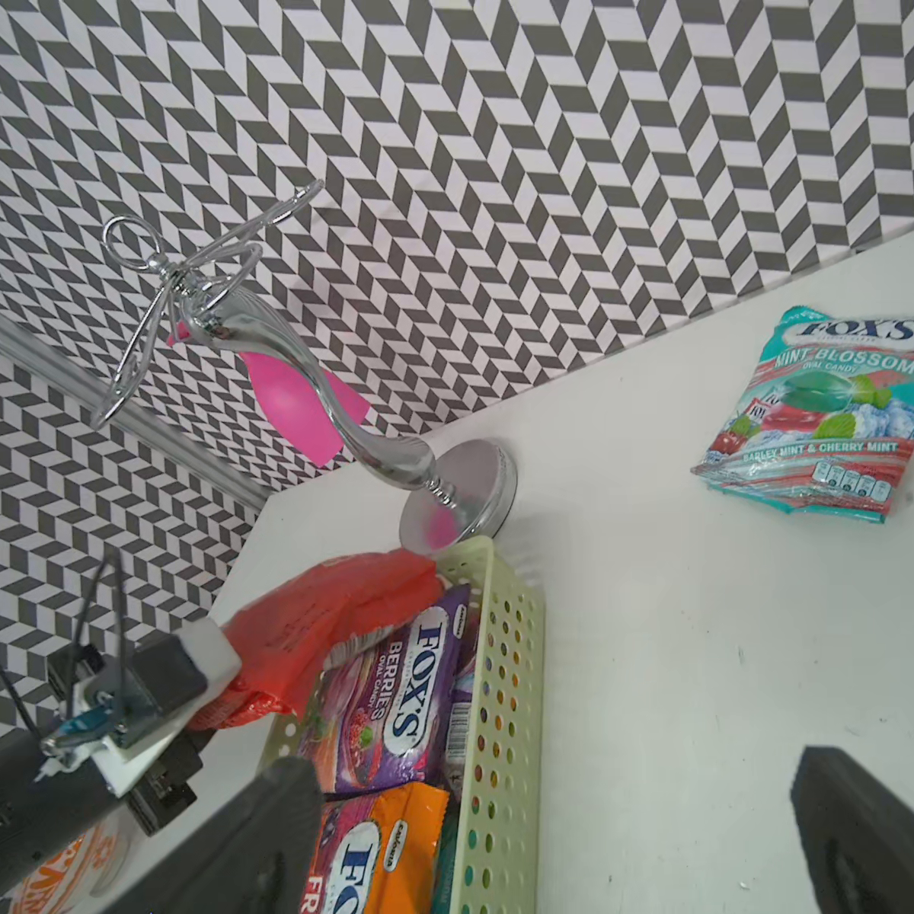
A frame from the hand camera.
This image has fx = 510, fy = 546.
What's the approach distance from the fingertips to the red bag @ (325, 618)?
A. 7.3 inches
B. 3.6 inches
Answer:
A
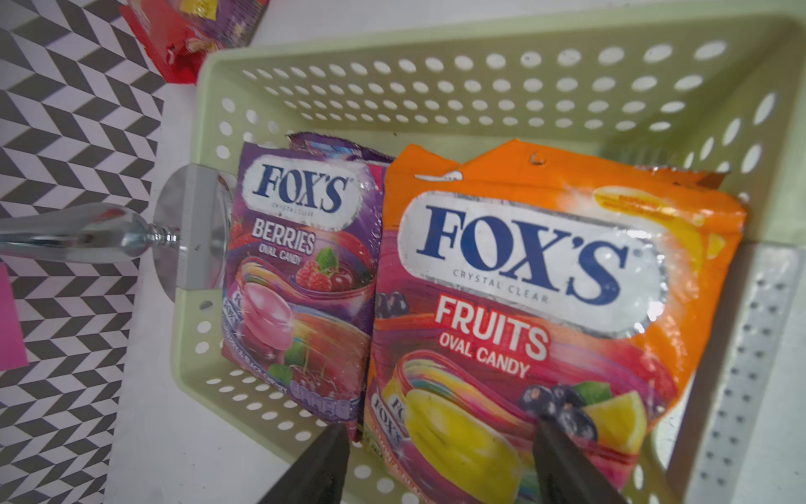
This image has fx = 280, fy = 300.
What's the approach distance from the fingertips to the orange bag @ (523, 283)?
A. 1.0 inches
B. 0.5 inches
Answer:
A
